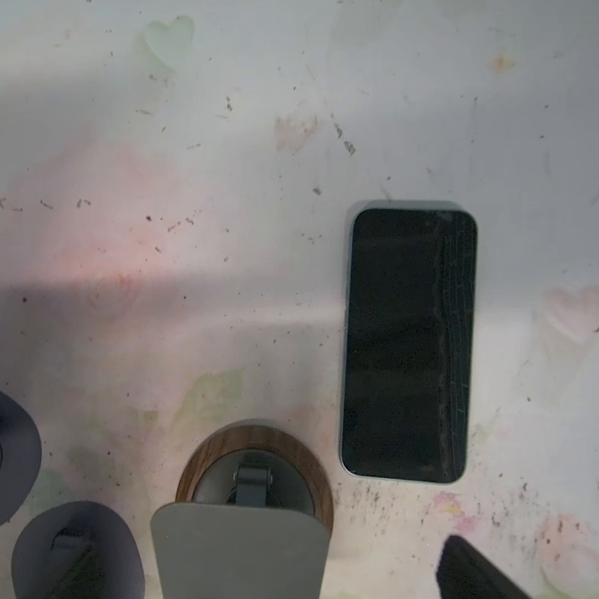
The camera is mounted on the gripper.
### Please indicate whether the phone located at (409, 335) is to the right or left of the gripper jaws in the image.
Right.

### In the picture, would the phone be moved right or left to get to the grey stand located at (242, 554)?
Left.

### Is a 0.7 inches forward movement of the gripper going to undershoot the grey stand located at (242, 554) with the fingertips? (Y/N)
Y.

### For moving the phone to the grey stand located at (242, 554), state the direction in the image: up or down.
Down.

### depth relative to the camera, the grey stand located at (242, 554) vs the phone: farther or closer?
Closer.

